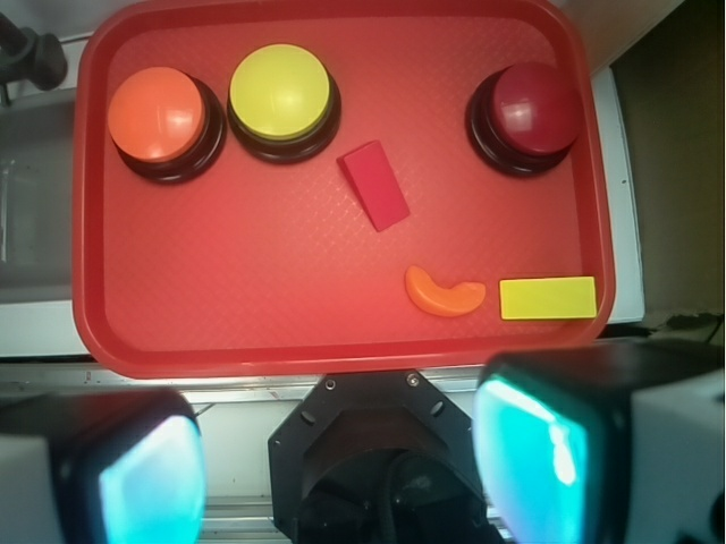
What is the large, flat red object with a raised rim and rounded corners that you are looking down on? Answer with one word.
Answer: Tray
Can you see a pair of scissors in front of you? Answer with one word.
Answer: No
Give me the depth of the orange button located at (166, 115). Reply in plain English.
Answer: Its depth is about 10.1 in.
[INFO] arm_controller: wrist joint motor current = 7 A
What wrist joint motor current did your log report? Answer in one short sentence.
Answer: The log reported a wrist joint motor current of 7 A.
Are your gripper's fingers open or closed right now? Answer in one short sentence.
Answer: My gripper's fingers are open.
